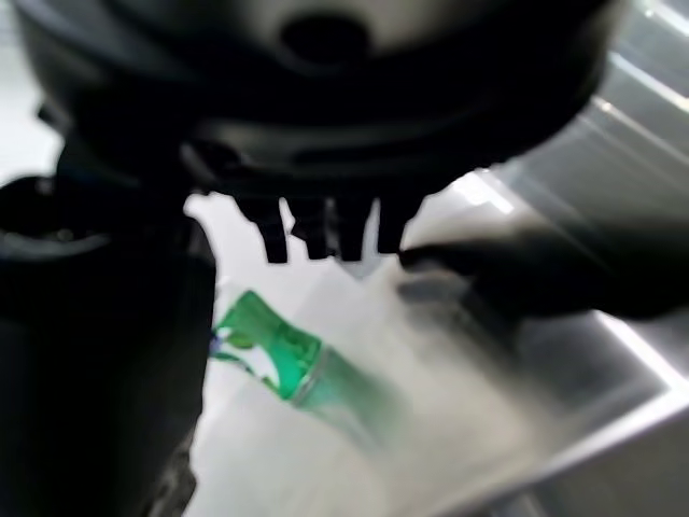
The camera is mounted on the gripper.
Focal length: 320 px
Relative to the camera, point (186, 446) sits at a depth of 72 millimetres.
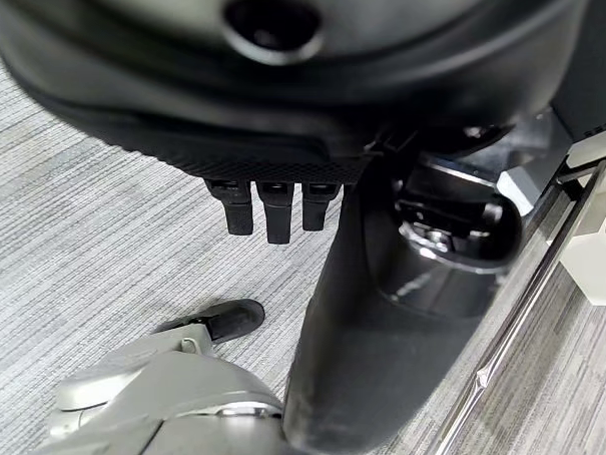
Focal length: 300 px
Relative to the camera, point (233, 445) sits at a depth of 119 millimetres.
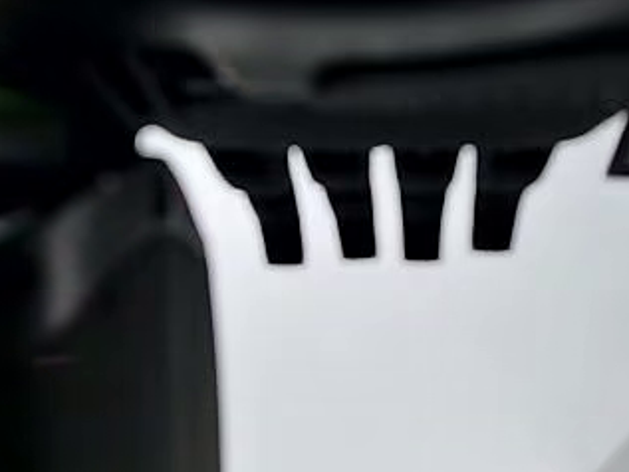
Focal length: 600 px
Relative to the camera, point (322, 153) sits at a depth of 108 millimetres.
